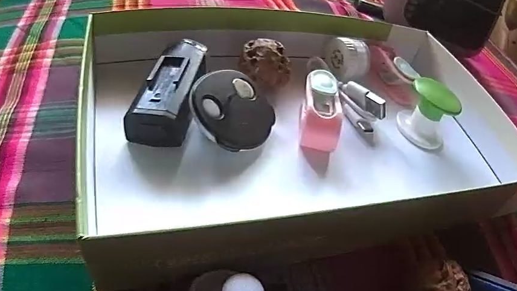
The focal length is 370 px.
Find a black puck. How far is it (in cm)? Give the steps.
Position in the image: (231, 111)
Opposite edges: (203, 76), (262, 145)
Size in pixels = √((262 - 203)² + (145 - 76)²) = 91 px
True size ≈ 4.2 cm
Distance from the camera = focal length · true size / size in pixels = 370 · 4.2 / 91 = 17.1 cm
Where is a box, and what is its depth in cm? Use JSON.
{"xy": [281, 238], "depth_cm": 11.9}
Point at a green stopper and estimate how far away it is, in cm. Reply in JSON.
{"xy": [429, 114], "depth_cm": 18.8}
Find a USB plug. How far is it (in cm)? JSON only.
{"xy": [363, 101], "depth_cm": 19.4}
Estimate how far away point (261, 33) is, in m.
0.21
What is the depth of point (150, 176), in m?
0.16
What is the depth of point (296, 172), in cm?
17.1
